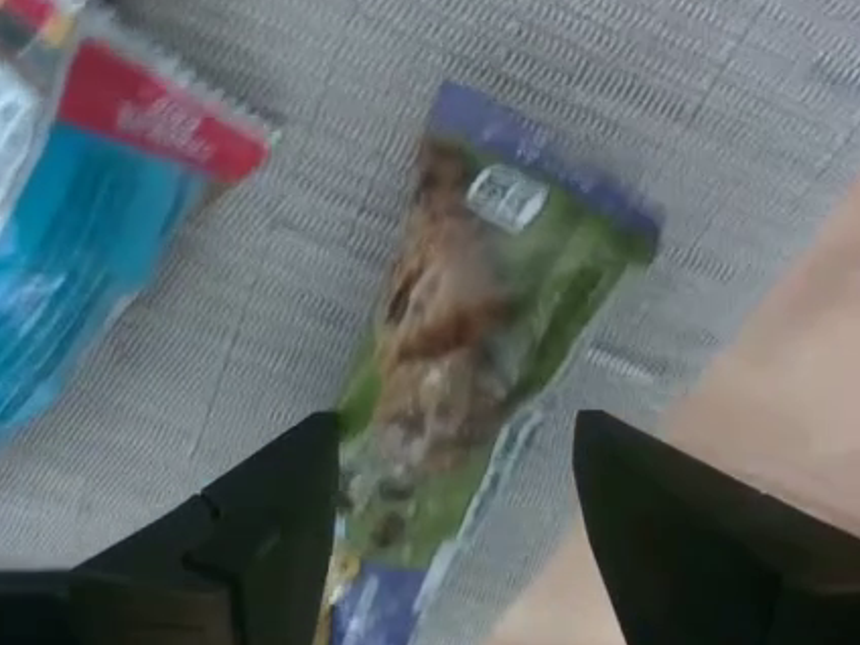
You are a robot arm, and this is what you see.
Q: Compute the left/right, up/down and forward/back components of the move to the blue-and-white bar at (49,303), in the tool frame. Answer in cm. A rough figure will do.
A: left 7 centimeters, up 2 centimeters, forward 1 centimeter
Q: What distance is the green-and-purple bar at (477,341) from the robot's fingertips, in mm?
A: 16 millimeters
